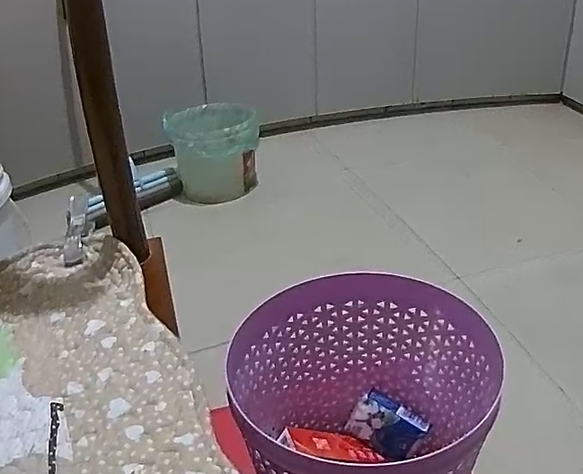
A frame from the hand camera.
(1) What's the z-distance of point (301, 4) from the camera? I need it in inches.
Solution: I'd estimate 66.5 inches.
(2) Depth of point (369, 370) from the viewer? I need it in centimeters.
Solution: 53.2 centimeters or so.
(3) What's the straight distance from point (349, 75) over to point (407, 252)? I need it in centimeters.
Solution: About 86.3 centimeters, straight-line.
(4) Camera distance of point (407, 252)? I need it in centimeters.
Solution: Depth: 127.4 centimeters.
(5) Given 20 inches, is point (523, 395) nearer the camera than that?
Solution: no
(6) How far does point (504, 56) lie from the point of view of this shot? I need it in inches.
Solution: Around 79.8 inches.
